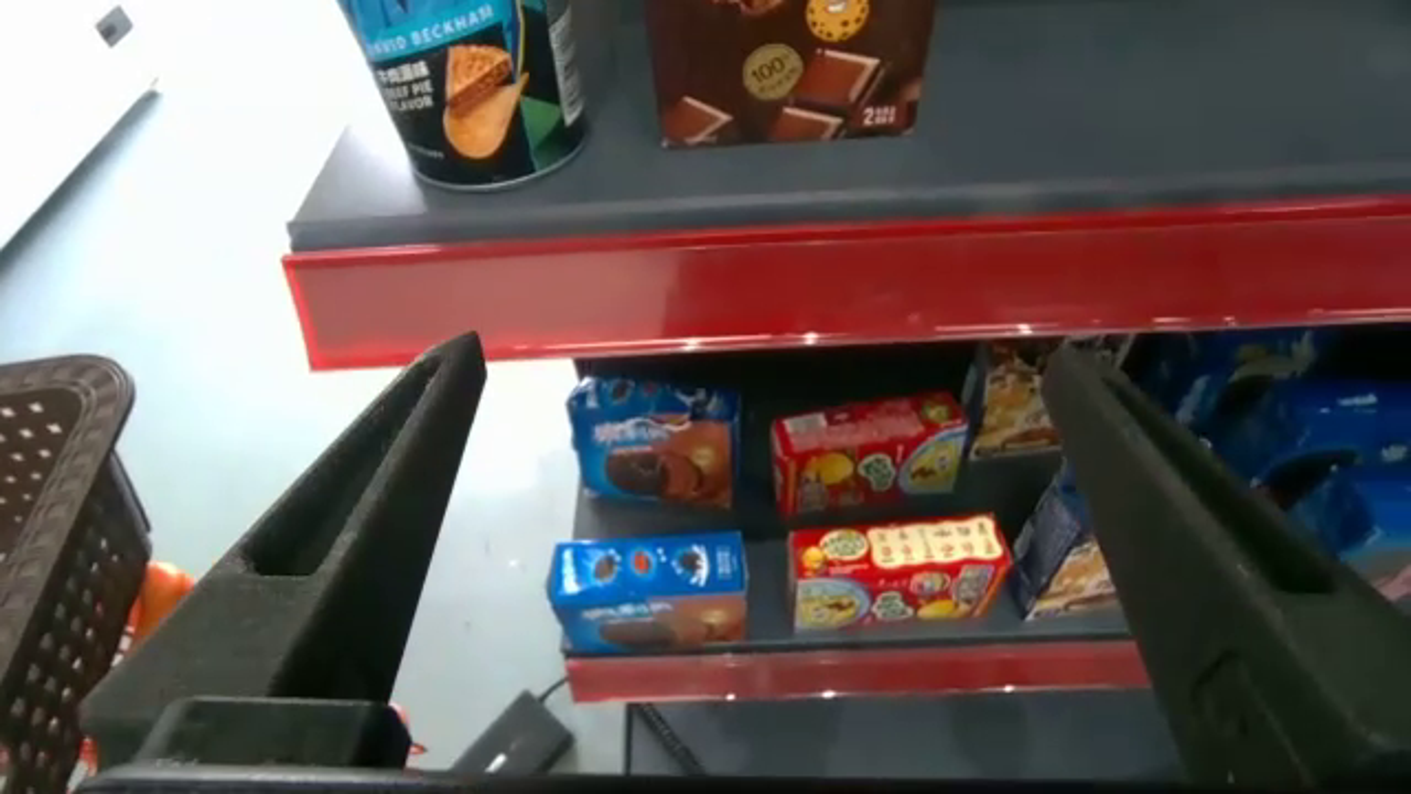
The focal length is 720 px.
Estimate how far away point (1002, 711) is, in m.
0.889
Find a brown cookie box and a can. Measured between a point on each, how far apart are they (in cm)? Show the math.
Brown cookie box: at (777, 76), depth ~ 23.7 cm
Can: at (468, 56), depth ~ 22.2 cm
Gap in the image plane ~ 9.7 cm
Depth gap = 23.7 - 22.2 = 1.5 cm
Distance = sqrt(gap in the image plane**2 + depth gap**2) = sqrt(9.7**2 + 1.5**2) = 9.8 cm
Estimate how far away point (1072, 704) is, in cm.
88.4
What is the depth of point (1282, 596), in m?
0.074
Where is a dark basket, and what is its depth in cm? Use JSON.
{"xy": [76, 548], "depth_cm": 27.2}
